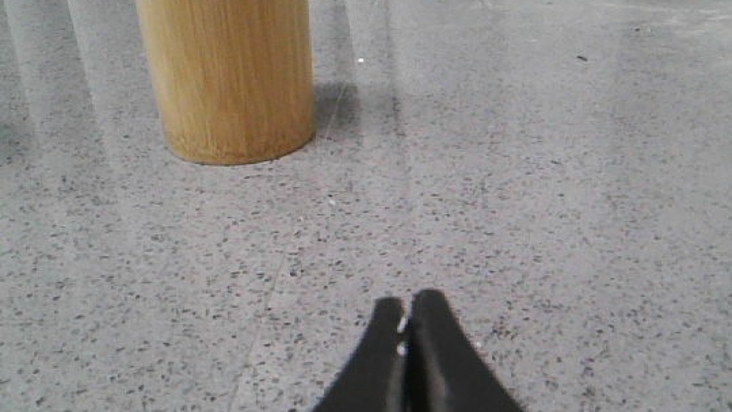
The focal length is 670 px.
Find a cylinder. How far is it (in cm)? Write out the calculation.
Location: (218, 18)
Edge pixels: (140, 26), (309, 12)
Size in pixels = √((309 - 140)² + (26 - 12)²) = 170 px
True size ≈ 7.9 cm
Distance = focal length · true size / size in pixels = 670 · 7.9 / 170 = 31.1 cm
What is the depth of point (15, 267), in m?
0.261
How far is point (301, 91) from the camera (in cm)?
34.6
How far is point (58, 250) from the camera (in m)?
0.271
